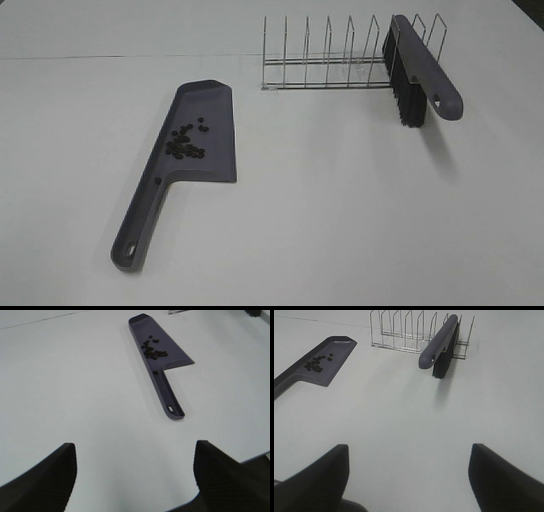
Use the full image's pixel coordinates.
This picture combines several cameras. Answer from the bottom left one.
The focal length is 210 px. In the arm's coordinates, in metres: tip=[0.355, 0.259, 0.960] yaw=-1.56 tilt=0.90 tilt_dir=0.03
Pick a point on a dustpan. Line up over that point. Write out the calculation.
Dustpan: at (162, 351)
Going straight down, the gripper lands at: (132, 500)
Offset right in the picture ≈ 0.071 m
Offset up in the picture ≈ 0.336 m
Picture right, in the arm's axes = (cos(yaw), sin(yaw)) = (cos(-1.56), sin(-1.56)) = (0.011, -1.000)
Picture up, in the arm's axes = (-sin(yaw), cos(yaw)) = (1.000, 0.011)
Move = offset right × picture right + offset up × picture up = 0.071 × (0.011, -1.000) + 0.336 × (1.000, 0.011) = (0.337, -0.067) m
Target = tip + move = (0.355, 0.259) + (0.337, -0.067) = (0.692, 0.192) m
Distance to move = √(0.337² + (-0.067)²) = 0.344 m
Lined up already (within 0.02 m)? 0.344 ≥ 0.02, so no
